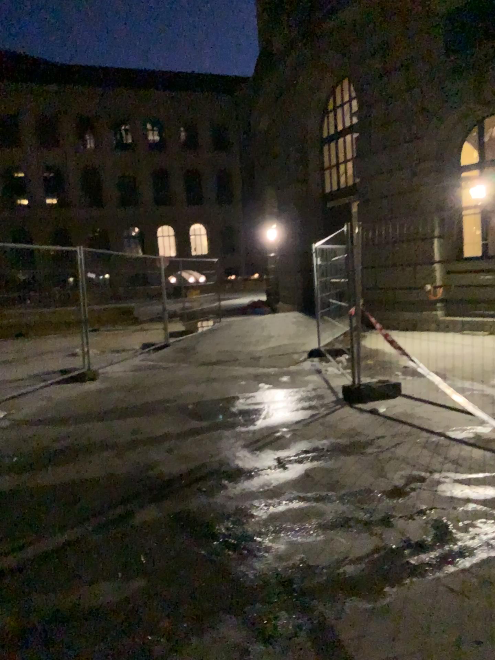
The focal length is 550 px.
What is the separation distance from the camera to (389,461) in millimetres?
4000

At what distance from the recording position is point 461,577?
2.51 m

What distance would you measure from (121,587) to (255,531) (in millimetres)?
816

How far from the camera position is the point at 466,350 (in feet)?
15.7

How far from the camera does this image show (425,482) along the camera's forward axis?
3605 mm

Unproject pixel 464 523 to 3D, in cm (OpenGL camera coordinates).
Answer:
(120, -110, -303)

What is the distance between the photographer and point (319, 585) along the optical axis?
2498 mm

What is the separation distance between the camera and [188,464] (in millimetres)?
4176

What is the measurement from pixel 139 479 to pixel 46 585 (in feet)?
4.38

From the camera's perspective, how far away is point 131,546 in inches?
115

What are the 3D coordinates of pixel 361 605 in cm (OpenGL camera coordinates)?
(49, -120, -233)

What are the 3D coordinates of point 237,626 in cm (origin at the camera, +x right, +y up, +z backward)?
(-4, -124, -224)

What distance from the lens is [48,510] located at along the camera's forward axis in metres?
3.43

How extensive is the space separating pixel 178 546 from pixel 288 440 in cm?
185

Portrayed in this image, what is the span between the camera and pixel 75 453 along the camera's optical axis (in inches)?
176
